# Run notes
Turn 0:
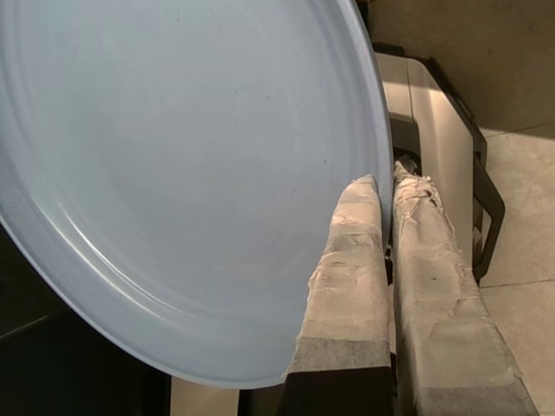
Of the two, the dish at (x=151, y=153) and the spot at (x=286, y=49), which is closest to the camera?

The spot at (x=286, y=49)

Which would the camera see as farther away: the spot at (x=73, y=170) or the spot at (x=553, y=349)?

The spot at (x=553, y=349)

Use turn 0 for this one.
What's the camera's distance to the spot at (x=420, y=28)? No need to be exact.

92cm

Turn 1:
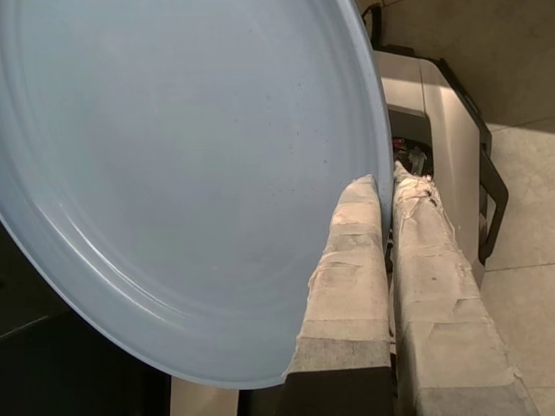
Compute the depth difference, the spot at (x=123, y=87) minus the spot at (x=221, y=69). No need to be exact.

3cm

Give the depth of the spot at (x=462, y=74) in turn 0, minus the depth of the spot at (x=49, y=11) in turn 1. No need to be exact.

71cm

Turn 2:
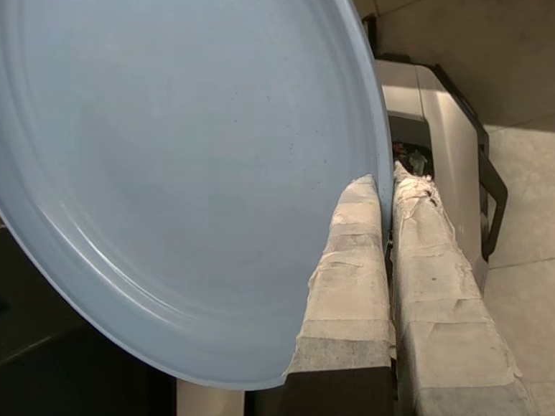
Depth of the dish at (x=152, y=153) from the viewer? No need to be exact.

20cm

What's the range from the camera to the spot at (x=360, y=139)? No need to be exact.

15cm

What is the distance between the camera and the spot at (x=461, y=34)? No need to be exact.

99cm

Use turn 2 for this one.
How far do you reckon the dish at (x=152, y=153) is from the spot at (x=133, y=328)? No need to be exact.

8cm

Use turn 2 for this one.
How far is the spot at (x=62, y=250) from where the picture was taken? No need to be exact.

24cm

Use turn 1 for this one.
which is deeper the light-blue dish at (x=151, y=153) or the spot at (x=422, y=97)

The spot at (x=422, y=97)

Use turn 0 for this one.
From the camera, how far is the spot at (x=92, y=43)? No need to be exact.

19cm

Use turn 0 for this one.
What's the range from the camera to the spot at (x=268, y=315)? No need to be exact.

20cm

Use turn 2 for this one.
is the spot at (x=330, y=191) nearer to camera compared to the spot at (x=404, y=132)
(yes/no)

Yes

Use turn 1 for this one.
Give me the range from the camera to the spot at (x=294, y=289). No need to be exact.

19cm

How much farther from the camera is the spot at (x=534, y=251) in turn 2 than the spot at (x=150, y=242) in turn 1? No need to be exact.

83cm

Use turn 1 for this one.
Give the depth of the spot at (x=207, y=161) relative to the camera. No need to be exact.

19cm

